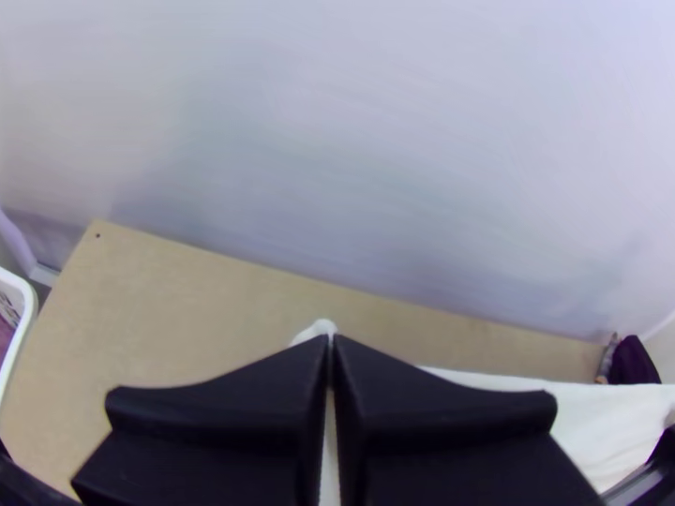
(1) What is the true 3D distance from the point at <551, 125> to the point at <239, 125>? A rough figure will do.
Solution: The distance is about 378 millimetres.
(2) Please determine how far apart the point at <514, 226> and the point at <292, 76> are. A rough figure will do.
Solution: It's about 372 millimetres.
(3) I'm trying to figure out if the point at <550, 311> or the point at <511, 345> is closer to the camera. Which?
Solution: Should be the point at <511, 345>.
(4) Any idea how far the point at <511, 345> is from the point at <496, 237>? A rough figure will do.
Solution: Looks like 177 millimetres.
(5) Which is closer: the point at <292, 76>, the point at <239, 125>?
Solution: The point at <292, 76>, by the look of it.
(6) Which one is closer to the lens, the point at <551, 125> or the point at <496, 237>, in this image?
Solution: The point at <551, 125> is closer.
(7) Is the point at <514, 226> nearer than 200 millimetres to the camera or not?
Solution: Nope
